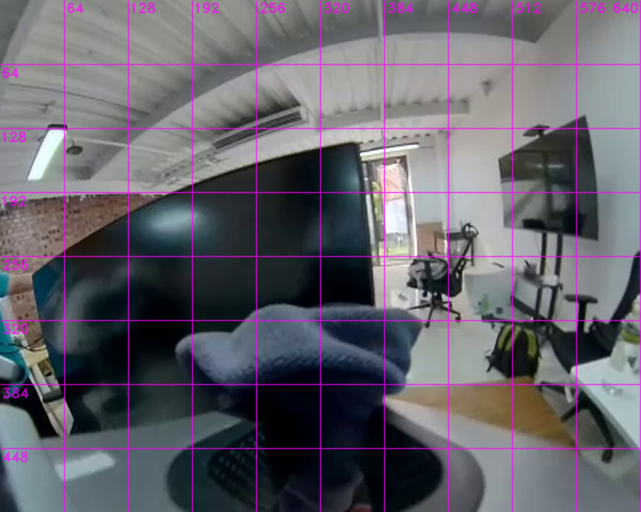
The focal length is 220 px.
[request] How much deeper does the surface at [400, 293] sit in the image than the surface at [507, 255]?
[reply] 2.7 ft
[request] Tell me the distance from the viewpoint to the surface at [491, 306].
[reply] 6.7 ft
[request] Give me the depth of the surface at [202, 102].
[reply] 7.3 ft
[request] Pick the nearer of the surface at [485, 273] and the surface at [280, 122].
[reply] the surface at [485, 273]
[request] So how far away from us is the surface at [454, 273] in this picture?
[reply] 6.3 ft
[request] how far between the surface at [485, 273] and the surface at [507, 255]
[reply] 1.6 ft
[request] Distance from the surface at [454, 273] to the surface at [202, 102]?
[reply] 10.9 ft
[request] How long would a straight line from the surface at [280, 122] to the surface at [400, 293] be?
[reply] 9.4 ft
